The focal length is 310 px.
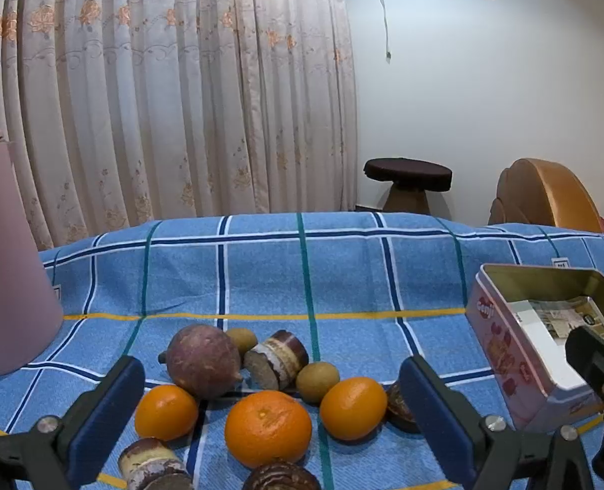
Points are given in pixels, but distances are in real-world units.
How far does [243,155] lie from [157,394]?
1.209 m

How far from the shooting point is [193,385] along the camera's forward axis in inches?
6.20

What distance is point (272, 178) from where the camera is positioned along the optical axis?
5.058ft

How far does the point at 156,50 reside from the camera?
85.3 centimetres

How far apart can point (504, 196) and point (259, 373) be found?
1957 millimetres

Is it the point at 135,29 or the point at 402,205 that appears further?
the point at 402,205

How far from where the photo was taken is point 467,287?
0.271 m

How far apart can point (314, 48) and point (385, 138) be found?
0.955 meters

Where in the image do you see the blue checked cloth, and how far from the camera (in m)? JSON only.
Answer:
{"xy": [304, 274], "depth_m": 0.275}

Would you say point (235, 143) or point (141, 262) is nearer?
point (141, 262)

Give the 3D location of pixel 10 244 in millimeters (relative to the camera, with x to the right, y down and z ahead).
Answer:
(-253, -8, 179)

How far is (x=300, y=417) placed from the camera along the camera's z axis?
14.0cm

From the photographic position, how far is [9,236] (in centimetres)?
17.7

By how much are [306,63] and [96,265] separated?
1.849 m

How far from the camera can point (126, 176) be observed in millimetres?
887

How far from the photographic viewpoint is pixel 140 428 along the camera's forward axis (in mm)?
134

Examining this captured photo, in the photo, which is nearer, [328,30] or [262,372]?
[262,372]

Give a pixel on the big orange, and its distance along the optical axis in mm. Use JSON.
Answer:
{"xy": [268, 428], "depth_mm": 131}

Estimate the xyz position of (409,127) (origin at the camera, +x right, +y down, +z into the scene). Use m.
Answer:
(0.865, -0.946, 2.222)
